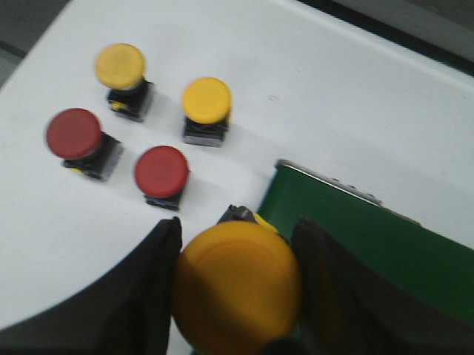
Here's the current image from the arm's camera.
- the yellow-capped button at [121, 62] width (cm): 3.6
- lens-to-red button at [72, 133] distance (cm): 25.7
